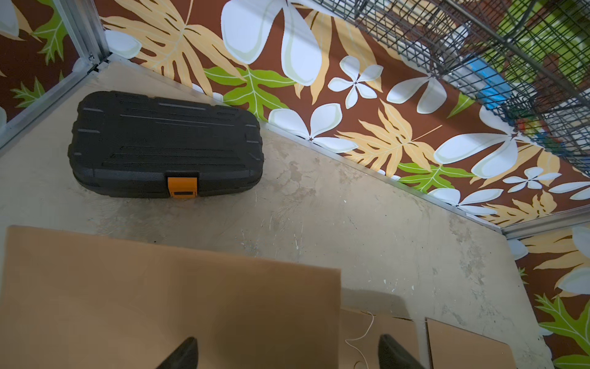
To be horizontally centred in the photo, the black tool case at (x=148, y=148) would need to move right.
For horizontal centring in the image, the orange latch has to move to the right.
